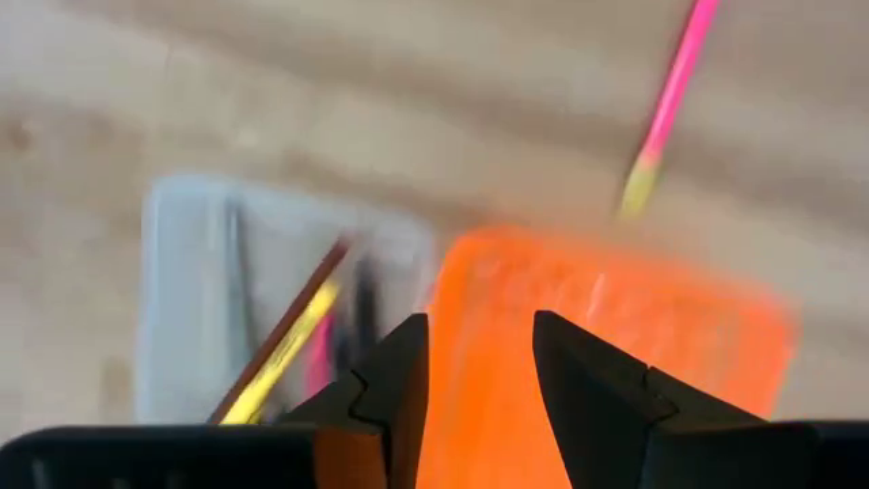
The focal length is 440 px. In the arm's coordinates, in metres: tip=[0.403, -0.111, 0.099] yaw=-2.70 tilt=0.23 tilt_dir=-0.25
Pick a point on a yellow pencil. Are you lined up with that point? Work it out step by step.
Yellow pencil: at (277, 356)
Going straight down, the gripper lands at: (498, 248)
Offset right in the image ~ -0.109 m
Offset up in the image ~ -0.057 m
Image right, in the arm's axes = (cos(yaw), sin(yaw)) = (cos(-2.70), sin(-2.70)) = (-0.904, -0.427)
Image up, in the arm's axes = (-sin(yaw), cos(yaw)) = (0.427, -0.904)
Move = offset right * image right + offset up * image up = -0.109 * (-0.904, -0.427) + (-0.057) * (0.427, -0.904) = (0.074, 0.098) m
Target = tip + move = (0.403, -0.111) + (0.074, 0.098) = (0.477, -0.013) m
Length of the move = sqrt(0.074**2 + 0.098**2) = 0.123 m
Lined up (within 0.02 m)? 0.123 >= 0.02, so no
